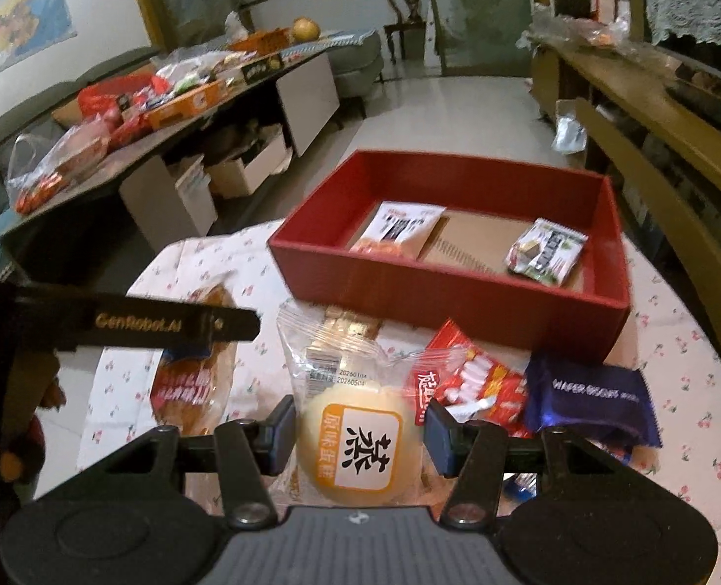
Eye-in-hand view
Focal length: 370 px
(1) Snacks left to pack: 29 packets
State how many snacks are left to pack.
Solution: 29 packets
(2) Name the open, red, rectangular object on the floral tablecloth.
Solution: A box
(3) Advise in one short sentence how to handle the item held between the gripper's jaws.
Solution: Grip it gently so the soft food inside its clear wrapper isn't crushed.
(4) Compared to the wrapped bun @ column 355, row 445, how much farther from the lens is the spot at column 408, row 65? Round it. Tell me briefly.
Solution: by 256 centimetres
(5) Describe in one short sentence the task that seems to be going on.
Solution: Packaged snacks seem to be getting picked up from the table and put into a box.
(6) how far away is the spot at column 556, row 331 from the camera in this shot
Round it. Tell me briefly.
Solution: It's roughly 23 centimetres from the lens.
